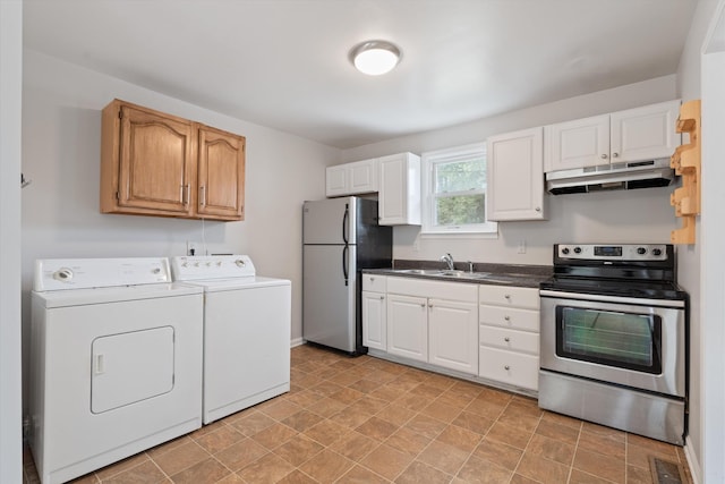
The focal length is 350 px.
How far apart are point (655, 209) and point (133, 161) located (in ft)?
12.5

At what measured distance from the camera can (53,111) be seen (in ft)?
7.81

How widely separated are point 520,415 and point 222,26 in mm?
3142

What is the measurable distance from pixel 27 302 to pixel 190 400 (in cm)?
121

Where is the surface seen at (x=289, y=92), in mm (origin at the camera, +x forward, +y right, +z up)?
(2930, -609, 1246)

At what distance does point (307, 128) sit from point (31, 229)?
2.50m

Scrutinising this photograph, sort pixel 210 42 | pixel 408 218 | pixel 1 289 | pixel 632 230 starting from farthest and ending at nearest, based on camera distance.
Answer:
pixel 408 218, pixel 632 230, pixel 210 42, pixel 1 289

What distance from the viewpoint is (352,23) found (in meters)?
2.02

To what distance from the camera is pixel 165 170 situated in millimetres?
2602

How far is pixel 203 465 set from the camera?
6.23 feet

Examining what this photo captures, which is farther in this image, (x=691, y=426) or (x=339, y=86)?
(x=339, y=86)

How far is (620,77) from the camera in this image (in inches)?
104

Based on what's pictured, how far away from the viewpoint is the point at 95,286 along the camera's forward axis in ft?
7.29

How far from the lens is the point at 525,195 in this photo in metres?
2.99

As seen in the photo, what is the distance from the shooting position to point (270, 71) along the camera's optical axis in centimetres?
259

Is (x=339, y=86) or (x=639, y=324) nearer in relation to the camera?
(x=639, y=324)

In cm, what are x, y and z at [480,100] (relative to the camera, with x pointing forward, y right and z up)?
(307, 103, 124)

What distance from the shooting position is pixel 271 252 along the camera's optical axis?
3783 millimetres

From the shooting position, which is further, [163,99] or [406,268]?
[406,268]

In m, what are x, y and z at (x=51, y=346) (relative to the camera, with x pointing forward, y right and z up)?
(1.73, -1.53, -0.51)

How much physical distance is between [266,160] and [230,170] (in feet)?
2.67

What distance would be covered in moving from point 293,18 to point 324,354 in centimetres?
304

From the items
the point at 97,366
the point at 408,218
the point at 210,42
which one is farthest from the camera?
the point at 408,218
